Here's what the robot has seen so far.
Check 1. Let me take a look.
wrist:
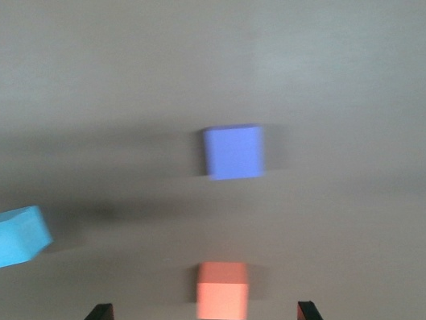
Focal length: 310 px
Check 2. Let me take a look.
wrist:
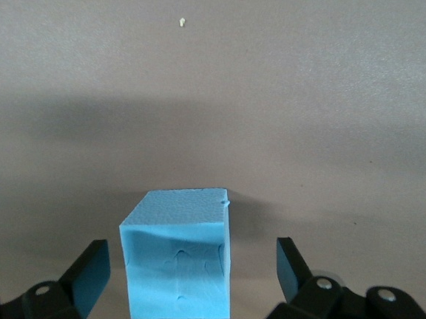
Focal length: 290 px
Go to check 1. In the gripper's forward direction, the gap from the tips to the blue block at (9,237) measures 236 millimetres.
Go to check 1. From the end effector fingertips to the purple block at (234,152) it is 240 millimetres.
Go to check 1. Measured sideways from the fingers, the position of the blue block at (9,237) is 268 millimetres to the left.
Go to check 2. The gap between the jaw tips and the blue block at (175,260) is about 20 millimetres.
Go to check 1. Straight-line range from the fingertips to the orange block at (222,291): 280 millimetres.
